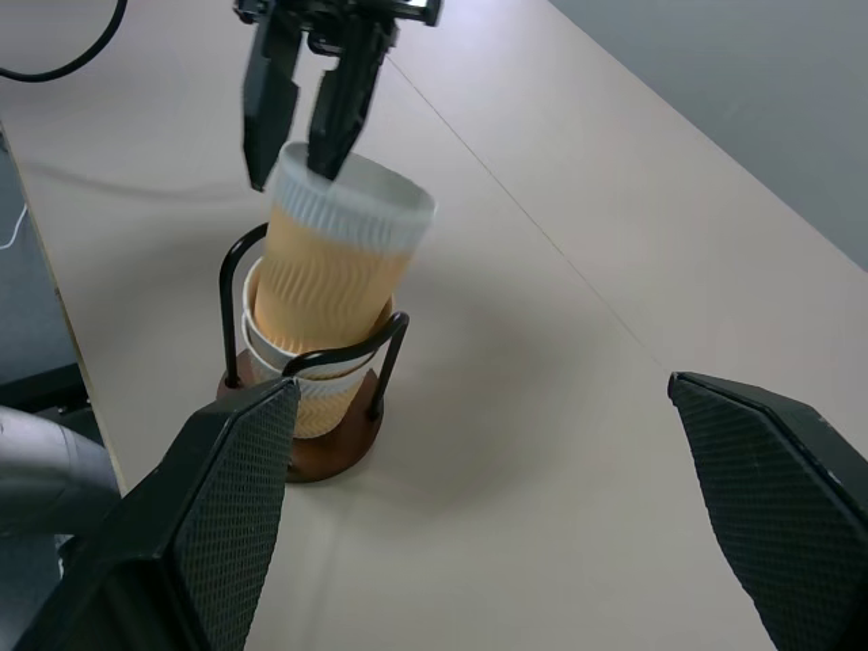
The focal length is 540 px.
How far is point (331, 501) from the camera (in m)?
0.316
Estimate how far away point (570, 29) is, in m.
0.810
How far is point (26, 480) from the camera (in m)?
0.442
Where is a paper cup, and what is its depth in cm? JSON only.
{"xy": [342, 240], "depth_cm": 21.1}
